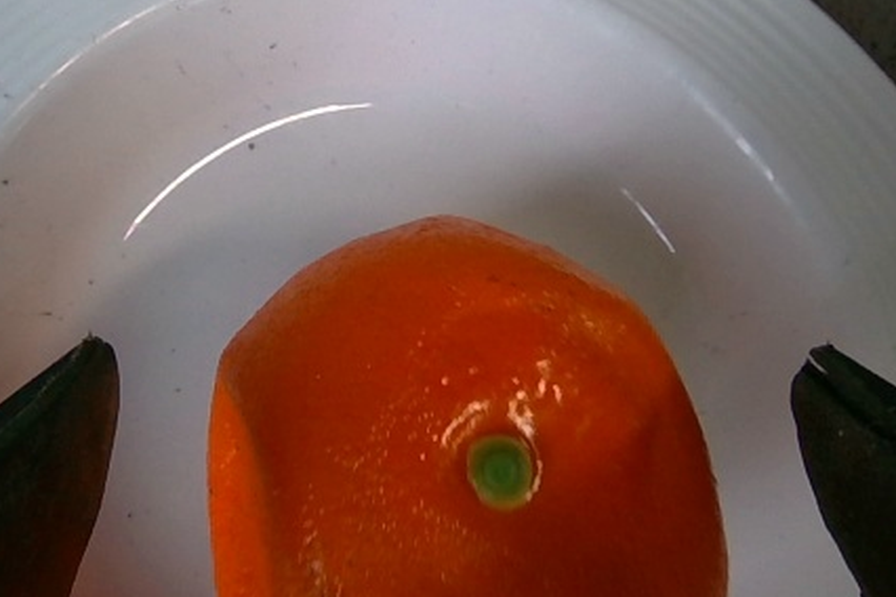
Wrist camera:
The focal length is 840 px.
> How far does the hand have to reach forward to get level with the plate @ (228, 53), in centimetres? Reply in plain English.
Measured along the approach axis, the fingertips are short of the plate @ (228, 53) by 6.7cm.
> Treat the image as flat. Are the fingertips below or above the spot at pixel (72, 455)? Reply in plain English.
In the image, the fingertips are above the spot at pixel (72, 455).
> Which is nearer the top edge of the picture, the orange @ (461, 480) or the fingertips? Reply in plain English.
The fingertips are nearer the top of the picture than the orange @ (461, 480).
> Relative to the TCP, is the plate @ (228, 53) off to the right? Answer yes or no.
no
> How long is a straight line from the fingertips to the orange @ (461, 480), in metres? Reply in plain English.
The distance from the fingertips to the orange @ (461, 480) is 0.017m.
